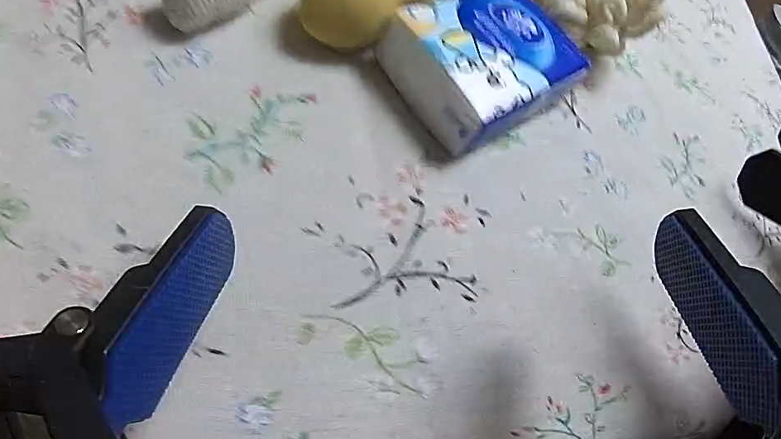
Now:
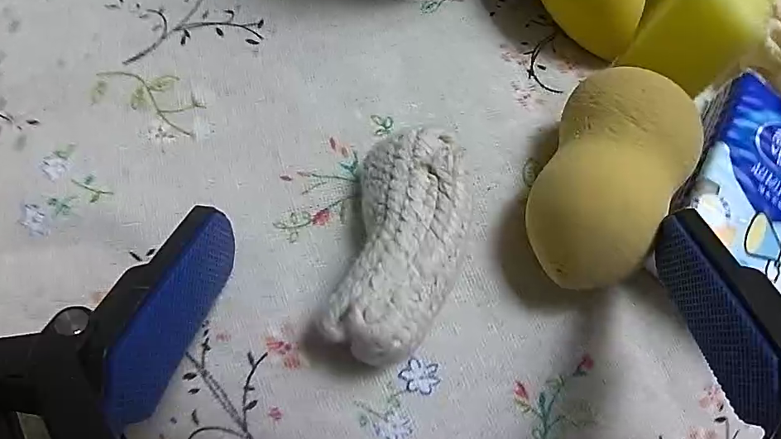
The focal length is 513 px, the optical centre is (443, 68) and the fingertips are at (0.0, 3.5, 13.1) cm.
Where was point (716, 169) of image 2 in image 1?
[444, 3]
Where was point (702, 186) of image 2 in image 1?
[424, 2]
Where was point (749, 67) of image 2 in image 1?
out of view
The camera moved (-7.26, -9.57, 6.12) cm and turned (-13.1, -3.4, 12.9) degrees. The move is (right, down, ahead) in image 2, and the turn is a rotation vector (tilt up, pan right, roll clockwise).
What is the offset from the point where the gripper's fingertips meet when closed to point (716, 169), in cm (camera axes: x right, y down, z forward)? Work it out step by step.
Match in image 1: (444, 3)
Lens distortion: significant, but it mostly cancels in the depth
Corrected for the turn = (444, 3) rotated by (13.1, 3.4, -12.9) degrees = (446, -123)
Shift in y = -123 - 169 = -292 px
Pixels from centre = -123 - 68 = -191 px
Depth = (focal length × move down - pixels from centre × move ahead) / shift = (513 × (-9.57) - (-191) × 6.12) / (-292) = (-4909.41 - (-1168.92)) / (-292) = -3740.49 / (-292) = 12.8 cm
Right of the camera ≈ 7.7 cm
Down from the camera ≈ 2.9 cm
From the fingertips = (right, down, depth) - fingertips = (7.7, 2.9, 12.8) - (0.0, 3.5, 13.1) = (7.7, -0.6, -0.3) cm
Between the fingers? no
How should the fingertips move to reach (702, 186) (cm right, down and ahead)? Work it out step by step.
Match in image 1: (424, 2)
Lens distortion: significant, but it mostly cancels in the depth
Corrected for the turn = (424, 2) rotated by (13.1, 3.4, -12.9) degrees = (425, -119)
Shift in y = -119 - 186 = -305 px
Pixels from centre = -119 - 68 = -187 px
Depth = (focal length × move down - pixels from centre × move ahead) / shift = (513 × (-9.57) - (-187) × 6.12) / (-305) = (-4909.41 - (-1144.44)) / (-305) = -3764.97 / (-305) = 12.3 cm
Right of the camera ≈ 7.0 cm
Down from the camera ≈ 3.2 cm
From the fingertips = (right, down, depth) - fingertips = (7.0, 3.2, 12.3) - (0.0, 3.5, 13.1) = (7.0, -0.3, -0.8) cm
Between the fingers? no
